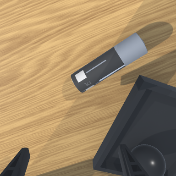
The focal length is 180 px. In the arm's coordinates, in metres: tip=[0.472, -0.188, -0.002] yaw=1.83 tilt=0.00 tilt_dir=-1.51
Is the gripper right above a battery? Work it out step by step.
Battery: at (109, 63)
Spot straight below the gripper: (76, 106)
Error right in the image: about 0.032 m
Error up in the image: about 0.059 m
Image right, in the arm's axes = (cos(yaw), sin(yaw)) = (cos(1.83), sin(1.83)) = (-0.256, 0.967)
Image up, in the arm's axes = (-sin(yaw), cos(yaw)) = (-0.967, -0.256)
Move = error right * image right + error up * image up = 0.032 * (-0.256, 0.967) + 0.059 * (-0.967, -0.256) = (-0.065, 0.016) m
Goal = tip + move = (0.472, -0.188) + (-0.065, 0.016) = (0.407, -0.172) m
Length of the move = sqrt((-0.065)^2 + 0.016^2) = 0.067 m
Lined up (within 0.02 m)? 0.067 >= 0.02, so no
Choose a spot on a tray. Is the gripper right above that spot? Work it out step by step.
Tray: at (156, 126)
Spot straight below the gripper: (76, 106)
Error right in the image: about 0.096 m
Error up in the image: about -0.029 m
Image right, in the arm's axes = (cos(yaw), sin(yaw)) = (cos(1.83), sin(1.83)) = (-0.256, 0.967)
Image up, in the arm's axes = (-sin(yaw), cos(yaw)) = (-0.967, -0.256)
Move = error right * image right + error up * image up = 0.096 * (-0.256, 0.967) + (-0.029) * (-0.967, -0.256) = (0.003, 0.100) m
Goal = tip + move = (0.472, -0.188) + (0.003, 0.100) = (0.475, -0.088) m
Length of the move = sqrt(0.003^2 + 0.100^2) = 0.100 m
Lined up (within 0.02 m)? 0.100 >= 0.02, so no
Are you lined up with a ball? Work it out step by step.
Ball: at (150, 159)
Spot straight below the gripper: (76, 106)
Error right in the image: about 0.080 m
Error up in the image: about -0.048 m
Image right, in the arm's axes = (cos(yaw), sin(yaw)) = (cos(1.83), sin(1.83)) = (-0.256, 0.967)
Image up, in the arm's axes = (-sin(yaw), cos(yaw)) = (-0.967, -0.256)
Move = error right * image right + error up * image up = 0.080 * (-0.256, 0.967) + (-0.048) * (-0.967, -0.256) = (0.026, 0.090) m
Goal = tip + move = (0.472, -0.188) + (0.026, 0.090) = (0.498, -0.098) m
Length of the move = sqrt(0.026^2 + 0.090^2) = 0.094 m
Lined up (within 0.02 m)? 0.094 >= 0.02, so no
